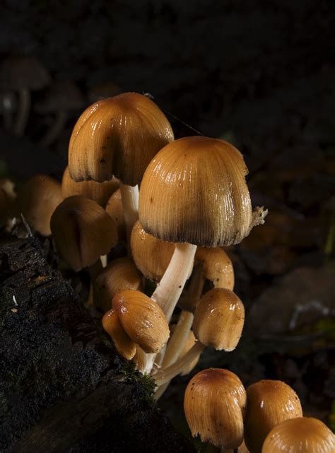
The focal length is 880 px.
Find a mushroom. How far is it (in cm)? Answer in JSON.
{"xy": [194, 206], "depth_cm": 18.1}
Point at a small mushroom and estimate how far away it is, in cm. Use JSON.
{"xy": [215, 408], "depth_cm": 18.6}
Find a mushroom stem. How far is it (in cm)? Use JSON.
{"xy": [181, 326], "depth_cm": 22.6}
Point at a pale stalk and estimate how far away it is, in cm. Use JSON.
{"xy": [172, 285], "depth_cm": 20.7}
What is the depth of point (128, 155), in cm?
19.7
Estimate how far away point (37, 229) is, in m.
0.233
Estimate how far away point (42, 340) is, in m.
0.188
